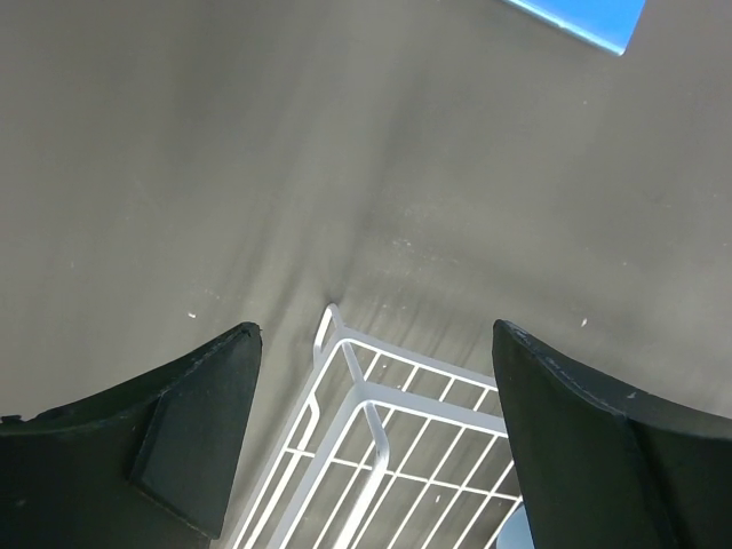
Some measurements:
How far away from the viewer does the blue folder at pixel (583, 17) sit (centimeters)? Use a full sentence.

Seen from the camera, the blue folder at pixel (583, 17) lies at a depth of 23.9 centimeters.

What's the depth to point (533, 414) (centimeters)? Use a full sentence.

The distance between the lens and point (533, 414) is 10.7 centimeters.

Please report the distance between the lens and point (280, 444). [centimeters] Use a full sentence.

The estimated depth of point (280, 444) from the camera is 31.2 centimeters.

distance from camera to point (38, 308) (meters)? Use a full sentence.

Point (38, 308) lies at roughly 0.246 meters from the camera.

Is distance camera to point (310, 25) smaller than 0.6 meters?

yep

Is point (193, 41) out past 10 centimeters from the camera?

yep

